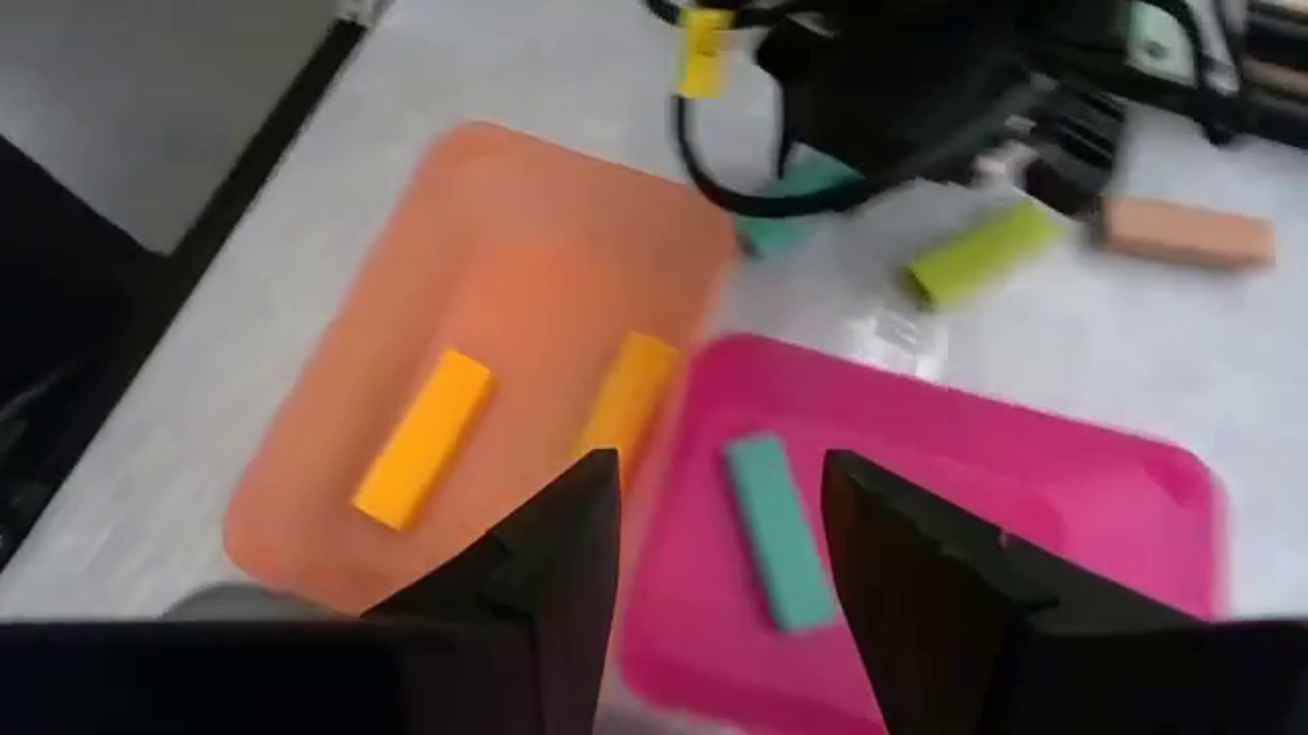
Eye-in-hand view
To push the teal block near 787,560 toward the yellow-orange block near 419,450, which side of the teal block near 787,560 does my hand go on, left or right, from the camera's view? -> right
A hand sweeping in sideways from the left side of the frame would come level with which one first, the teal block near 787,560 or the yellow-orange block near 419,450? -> the yellow-orange block
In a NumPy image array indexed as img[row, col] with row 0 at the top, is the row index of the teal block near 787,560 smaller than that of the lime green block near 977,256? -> no
